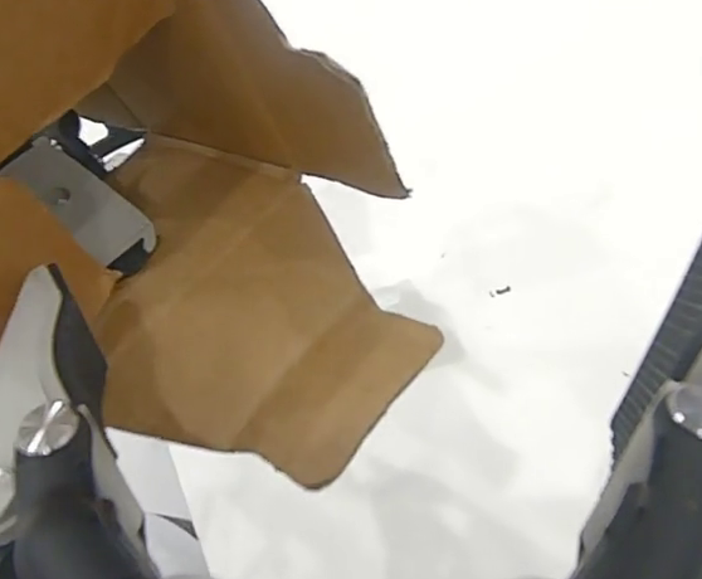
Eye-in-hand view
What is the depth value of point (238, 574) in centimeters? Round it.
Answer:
Roughly 32 cm.
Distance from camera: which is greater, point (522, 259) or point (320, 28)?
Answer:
Point (320, 28).
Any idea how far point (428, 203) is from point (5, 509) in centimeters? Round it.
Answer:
Roughly 33 cm.
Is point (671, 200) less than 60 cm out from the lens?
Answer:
Yes.
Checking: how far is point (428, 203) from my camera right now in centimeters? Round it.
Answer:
Roughly 39 cm.
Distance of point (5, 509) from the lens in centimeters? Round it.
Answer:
Roughly 8 cm.
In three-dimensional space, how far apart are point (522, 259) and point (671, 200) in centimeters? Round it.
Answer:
Roughly 9 cm.
